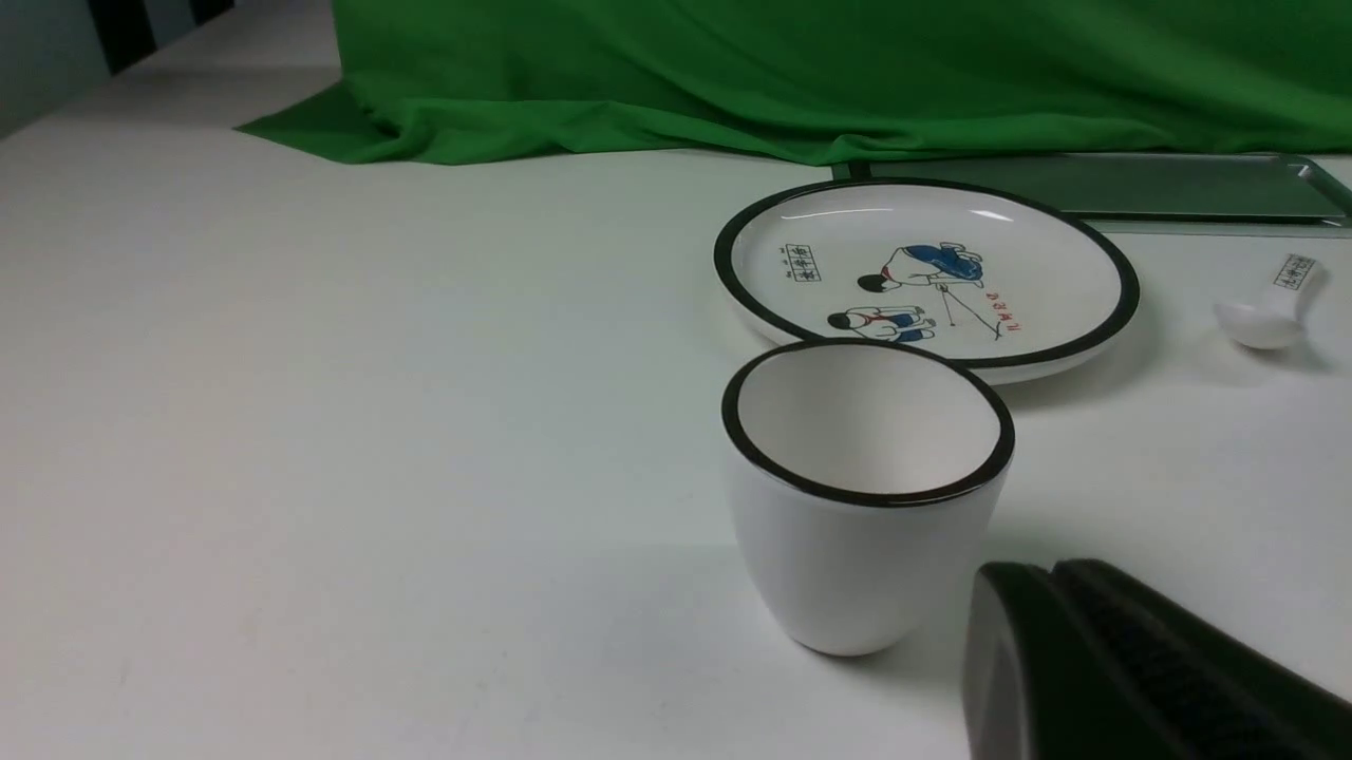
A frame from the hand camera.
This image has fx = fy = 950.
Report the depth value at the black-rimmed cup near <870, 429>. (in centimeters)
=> About 29.4 cm
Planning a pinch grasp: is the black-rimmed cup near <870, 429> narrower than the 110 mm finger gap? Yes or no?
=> Yes
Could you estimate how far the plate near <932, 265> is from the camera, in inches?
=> About 18.9 in
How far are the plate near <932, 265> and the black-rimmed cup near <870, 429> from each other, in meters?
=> About 0.212 m
